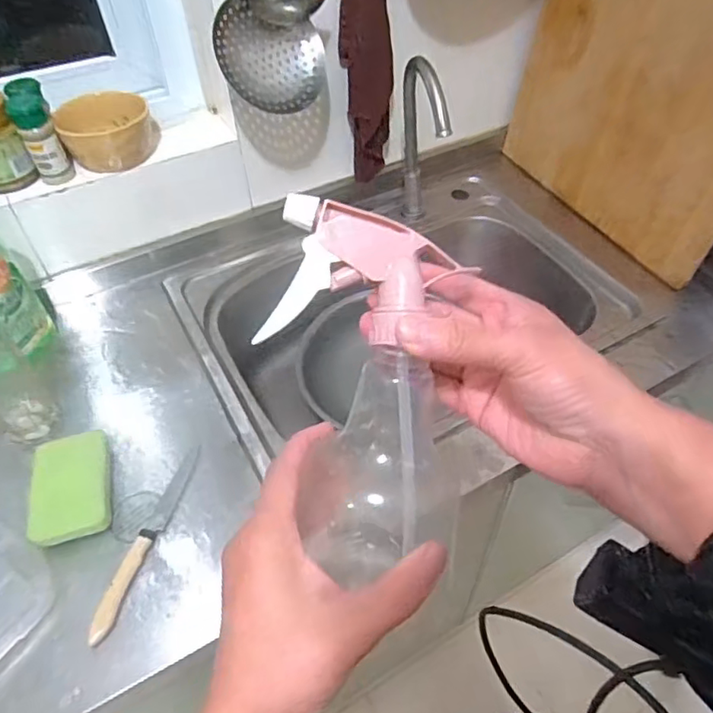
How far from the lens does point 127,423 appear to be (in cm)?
70.9

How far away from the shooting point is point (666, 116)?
28.81 inches

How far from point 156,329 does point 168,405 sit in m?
0.14

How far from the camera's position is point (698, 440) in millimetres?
242

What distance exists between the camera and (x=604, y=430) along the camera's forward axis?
245mm

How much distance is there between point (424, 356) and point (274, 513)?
0.331 ft

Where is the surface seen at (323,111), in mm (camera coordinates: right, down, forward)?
(-48, -357, 842)

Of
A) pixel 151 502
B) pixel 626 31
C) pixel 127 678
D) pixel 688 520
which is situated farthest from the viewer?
pixel 626 31

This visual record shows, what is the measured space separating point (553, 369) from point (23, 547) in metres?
0.59

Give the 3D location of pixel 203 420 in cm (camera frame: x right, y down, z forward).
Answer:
(-18.1, 7.5, 70.5)

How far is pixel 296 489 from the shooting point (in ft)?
0.93

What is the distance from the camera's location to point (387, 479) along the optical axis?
0.28 metres

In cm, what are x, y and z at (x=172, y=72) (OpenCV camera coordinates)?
(-25.4, -39.2, 80.2)

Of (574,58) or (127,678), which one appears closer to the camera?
(127,678)

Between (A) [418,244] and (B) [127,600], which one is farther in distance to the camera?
(B) [127,600]

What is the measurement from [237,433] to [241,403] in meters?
0.04

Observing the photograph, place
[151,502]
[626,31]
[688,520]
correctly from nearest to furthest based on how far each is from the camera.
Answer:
1. [688,520]
2. [151,502]
3. [626,31]

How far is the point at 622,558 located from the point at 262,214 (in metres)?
0.77

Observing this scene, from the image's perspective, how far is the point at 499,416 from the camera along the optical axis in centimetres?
28.6

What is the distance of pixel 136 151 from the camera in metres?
0.77

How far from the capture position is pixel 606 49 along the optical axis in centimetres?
77.4

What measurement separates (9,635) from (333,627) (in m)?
0.46

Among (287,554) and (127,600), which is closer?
(287,554)
